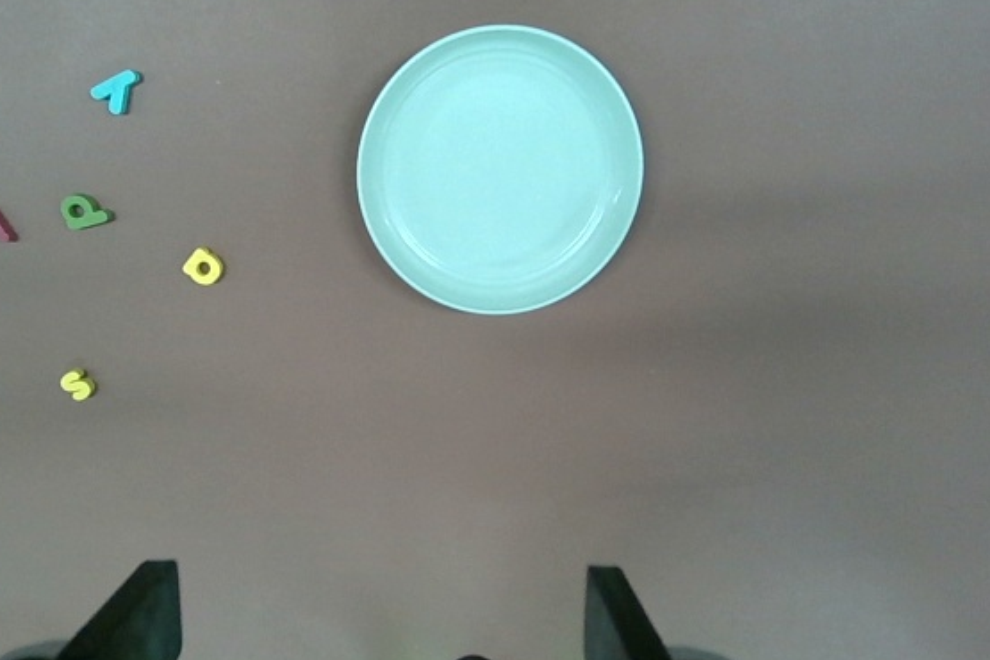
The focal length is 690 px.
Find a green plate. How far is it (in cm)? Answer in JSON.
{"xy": [500, 166], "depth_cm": 49.6}
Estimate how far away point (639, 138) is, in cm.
46.7
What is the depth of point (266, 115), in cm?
49.0
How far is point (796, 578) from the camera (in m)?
0.62
